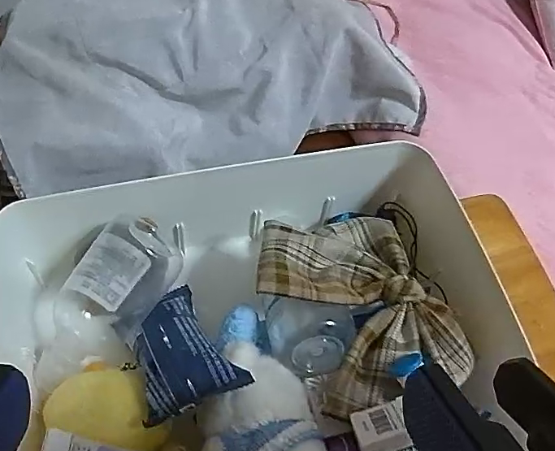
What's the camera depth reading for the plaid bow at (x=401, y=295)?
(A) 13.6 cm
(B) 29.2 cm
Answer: (B) 29.2 cm
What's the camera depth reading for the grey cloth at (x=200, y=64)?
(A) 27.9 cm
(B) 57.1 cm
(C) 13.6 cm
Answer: (B) 57.1 cm
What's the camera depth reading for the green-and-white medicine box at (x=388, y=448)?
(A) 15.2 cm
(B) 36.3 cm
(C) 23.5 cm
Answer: (C) 23.5 cm
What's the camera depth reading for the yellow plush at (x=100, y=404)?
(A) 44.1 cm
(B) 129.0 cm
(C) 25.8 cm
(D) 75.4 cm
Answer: (C) 25.8 cm
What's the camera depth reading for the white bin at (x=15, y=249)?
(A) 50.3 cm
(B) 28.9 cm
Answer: (B) 28.9 cm
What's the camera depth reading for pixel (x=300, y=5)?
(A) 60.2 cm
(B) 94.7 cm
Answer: (A) 60.2 cm
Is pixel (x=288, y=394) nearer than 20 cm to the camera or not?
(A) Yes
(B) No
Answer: (B) No
